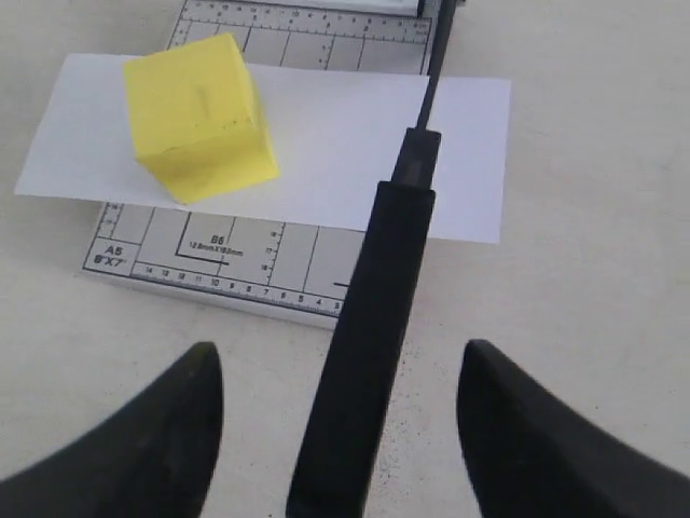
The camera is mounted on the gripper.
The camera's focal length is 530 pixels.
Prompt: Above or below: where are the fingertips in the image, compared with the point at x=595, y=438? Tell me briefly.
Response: In the image, the fingertips are above the point at x=595, y=438.

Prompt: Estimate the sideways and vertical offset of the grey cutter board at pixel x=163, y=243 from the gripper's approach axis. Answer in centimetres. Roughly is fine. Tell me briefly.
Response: It's 10 cm left and 4 cm down.

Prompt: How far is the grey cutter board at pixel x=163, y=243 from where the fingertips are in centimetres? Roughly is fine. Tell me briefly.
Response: I'd put it at 21 cm.

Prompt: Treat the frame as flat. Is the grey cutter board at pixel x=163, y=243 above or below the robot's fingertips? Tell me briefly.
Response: In the frame, the grey cutter board at pixel x=163, y=243 is above the robot's fingertips.

